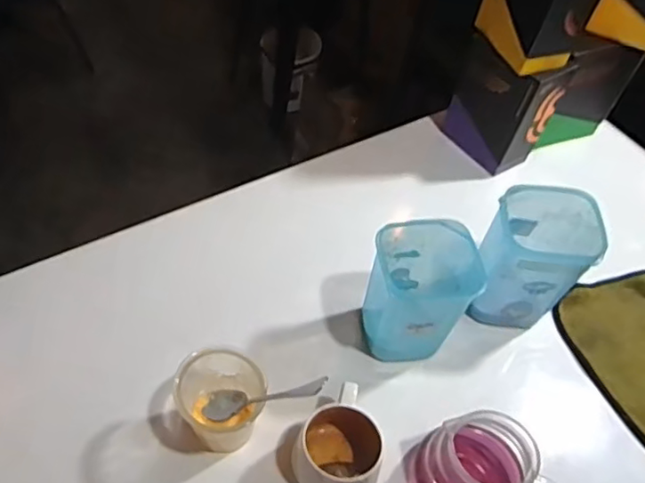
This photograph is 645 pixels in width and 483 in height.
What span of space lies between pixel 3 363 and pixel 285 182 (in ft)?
1.472

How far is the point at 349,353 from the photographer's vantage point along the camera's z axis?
66.4 centimetres

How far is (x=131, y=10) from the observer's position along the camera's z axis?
2298mm

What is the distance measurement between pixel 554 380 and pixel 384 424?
0.199 m

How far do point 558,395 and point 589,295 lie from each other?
14.3 cm

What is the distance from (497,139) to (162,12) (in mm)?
1861

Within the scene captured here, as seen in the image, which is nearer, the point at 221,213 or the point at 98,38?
the point at 221,213

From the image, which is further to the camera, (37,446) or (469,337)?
(469,337)

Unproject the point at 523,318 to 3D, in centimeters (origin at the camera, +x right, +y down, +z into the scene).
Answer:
(22.3, 9.2, 70.0)

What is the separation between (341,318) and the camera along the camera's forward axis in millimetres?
684

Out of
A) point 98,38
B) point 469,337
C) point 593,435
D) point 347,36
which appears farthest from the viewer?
point 98,38

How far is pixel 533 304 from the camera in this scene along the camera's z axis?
686mm

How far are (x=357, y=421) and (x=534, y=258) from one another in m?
0.243

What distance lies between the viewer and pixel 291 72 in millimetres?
2004

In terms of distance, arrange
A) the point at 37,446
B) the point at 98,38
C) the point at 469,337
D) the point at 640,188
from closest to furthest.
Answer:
the point at 37,446
the point at 469,337
the point at 640,188
the point at 98,38

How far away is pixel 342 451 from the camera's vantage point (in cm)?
58.0

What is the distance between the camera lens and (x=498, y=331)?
711 mm

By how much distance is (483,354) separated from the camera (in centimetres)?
69.6

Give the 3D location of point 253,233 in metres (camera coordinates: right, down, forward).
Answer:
(-0.100, -0.010, 0.785)

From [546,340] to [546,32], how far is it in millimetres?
343

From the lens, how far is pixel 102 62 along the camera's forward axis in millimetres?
2299

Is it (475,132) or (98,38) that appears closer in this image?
(475,132)

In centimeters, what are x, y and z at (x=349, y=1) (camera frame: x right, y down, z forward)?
(6.5, -77.4, 197.9)
